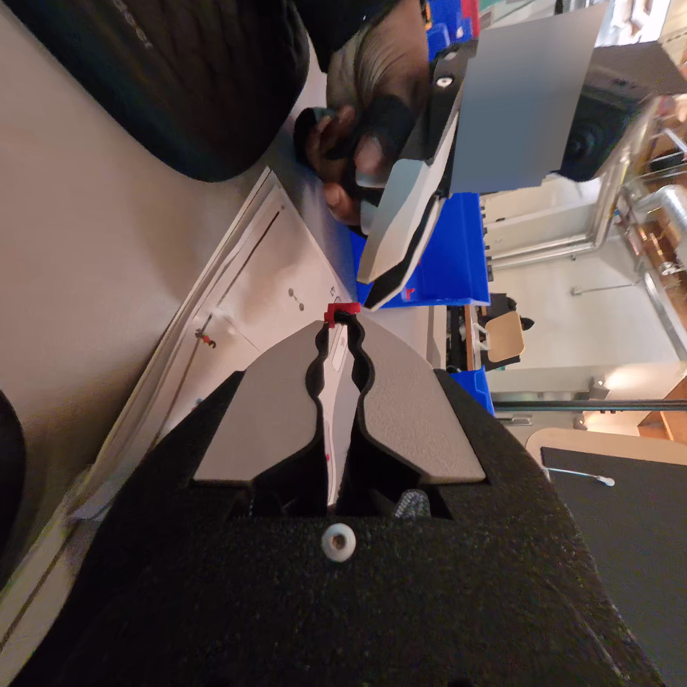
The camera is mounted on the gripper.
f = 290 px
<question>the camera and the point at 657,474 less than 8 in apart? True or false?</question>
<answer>false</answer>
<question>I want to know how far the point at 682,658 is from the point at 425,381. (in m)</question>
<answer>about 0.54 m</answer>
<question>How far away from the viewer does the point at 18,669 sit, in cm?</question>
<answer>about 7 cm</answer>
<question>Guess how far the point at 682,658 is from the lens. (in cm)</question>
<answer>about 32 cm</answer>
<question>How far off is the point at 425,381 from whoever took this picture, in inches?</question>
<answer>about 4 in</answer>
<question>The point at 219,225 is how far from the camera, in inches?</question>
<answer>about 6 in</answer>
